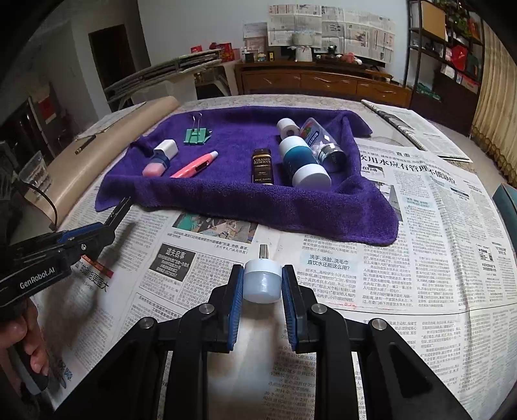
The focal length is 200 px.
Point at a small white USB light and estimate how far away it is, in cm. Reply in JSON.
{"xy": [262, 281], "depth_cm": 10.5}
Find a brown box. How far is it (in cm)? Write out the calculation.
Location: (262, 166)
Opposite edges: (251, 166), (272, 166)
Size in the image = 272 - 251 = 21 px
Actual size ≈ 2.4 cm
Depth = focal length × actual size / size in the image = 200 × 2.4 / 21 = 22.9 cm
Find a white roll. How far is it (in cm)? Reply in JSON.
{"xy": [288, 128], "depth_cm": 25.3}
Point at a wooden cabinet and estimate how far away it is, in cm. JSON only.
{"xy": [323, 81], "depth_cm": 153.3}
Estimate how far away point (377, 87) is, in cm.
138.4
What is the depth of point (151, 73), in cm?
94.5
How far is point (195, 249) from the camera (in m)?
0.175
